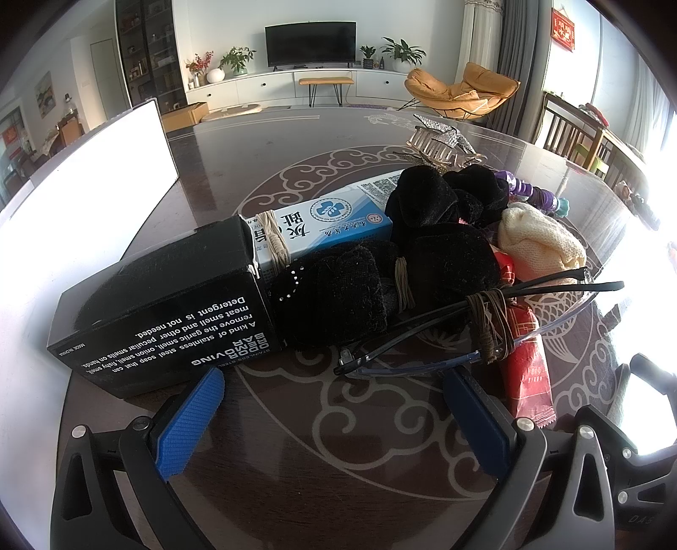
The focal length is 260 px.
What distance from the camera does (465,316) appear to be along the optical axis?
4.17 inches

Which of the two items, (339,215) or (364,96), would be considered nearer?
(339,215)

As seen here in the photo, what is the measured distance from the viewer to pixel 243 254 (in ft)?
0.280

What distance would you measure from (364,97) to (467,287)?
2736mm

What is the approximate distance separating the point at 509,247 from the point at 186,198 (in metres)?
0.266

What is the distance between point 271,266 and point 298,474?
0.098 meters

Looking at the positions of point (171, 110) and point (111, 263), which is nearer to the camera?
point (111, 263)

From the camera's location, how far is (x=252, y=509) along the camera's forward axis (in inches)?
3.10

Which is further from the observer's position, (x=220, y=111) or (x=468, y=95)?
(x=220, y=111)

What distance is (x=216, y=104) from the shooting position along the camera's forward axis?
2022 millimetres

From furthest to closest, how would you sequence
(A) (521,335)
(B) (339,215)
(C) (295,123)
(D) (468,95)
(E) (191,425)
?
(D) (468,95)
(C) (295,123)
(B) (339,215)
(A) (521,335)
(E) (191,425)

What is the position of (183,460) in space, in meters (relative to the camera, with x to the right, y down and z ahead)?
(-0.050, 0.056, 0.064)

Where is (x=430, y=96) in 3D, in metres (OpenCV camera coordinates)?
(0.672, -1.359, 1.316)

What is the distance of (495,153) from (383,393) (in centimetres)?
38.7

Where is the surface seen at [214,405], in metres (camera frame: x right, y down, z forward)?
(-0.050, 0.047, 0.096)

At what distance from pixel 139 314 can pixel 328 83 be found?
254.7 cm

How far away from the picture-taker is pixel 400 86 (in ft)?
6.213

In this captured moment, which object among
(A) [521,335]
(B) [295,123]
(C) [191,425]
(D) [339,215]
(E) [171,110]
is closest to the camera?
(C) [191,425]

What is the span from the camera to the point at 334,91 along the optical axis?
1976 mm

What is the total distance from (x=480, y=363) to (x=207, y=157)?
1.133 feet

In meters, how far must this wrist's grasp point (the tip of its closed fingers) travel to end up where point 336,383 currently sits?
0.018

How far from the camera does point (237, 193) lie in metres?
0.207

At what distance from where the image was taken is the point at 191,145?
0.304 metres

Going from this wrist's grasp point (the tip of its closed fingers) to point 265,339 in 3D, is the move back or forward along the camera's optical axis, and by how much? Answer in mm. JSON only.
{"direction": "back", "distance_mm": 24}

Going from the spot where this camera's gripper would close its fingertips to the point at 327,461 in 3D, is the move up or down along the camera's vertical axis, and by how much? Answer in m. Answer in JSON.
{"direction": "down", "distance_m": 0.036}

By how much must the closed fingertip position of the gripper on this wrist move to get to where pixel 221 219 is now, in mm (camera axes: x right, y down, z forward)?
(-86, -93, 55)

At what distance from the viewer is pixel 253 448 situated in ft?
0.314
